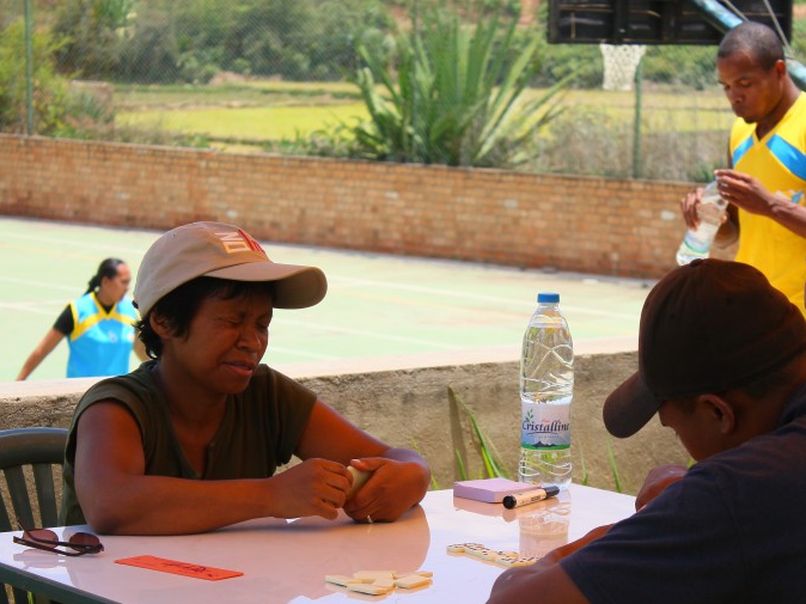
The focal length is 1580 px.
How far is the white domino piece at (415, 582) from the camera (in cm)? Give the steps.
Opposite edges: (393, 584), (432, 579)
Actual size parallel to the image plane ≈ 6.7 cm
Size in pixels = √((432 − 393)² + (584 − 579)²) = 39 px
Distance = focal length × actual size / size in pixels = 1580 × 6.7 / 39 = 271.4 cm
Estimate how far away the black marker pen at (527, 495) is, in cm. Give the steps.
Opposite edges: (502, 504), (560, 488)
Actual size parallel to the image plane ≈ 13.6 cm
Size in pixels = √((560 − 502)² + (504 − 488)²) = 60 px
Distance = focal length × actual size / size in pixels = 1580 × 13.6 / 60 = 358.1 cm
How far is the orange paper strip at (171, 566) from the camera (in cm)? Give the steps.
Opposite edges: (122, 558), (234, 577)
Actual size parallel to the image plane ≈ 20.0 cm
Size in pixels = √((234 − 122)² + (577 − 558)²) = 114 px
Distance = focal length × actual size / size in pixels = 1580 × 20.0 / 114 = 277.2 cm
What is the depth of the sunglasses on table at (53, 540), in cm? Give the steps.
Opposite edges: (13, 537), (103, 547)
Actual size parallel to the image plane ≈ 16.7 cm
Size in pixels = √((103 − 13)² + (547 − 537)²) = 91 px
Distance = focal length × actual size / size in pixels = 1580 × 16.7 / 91 = 290.0 cm
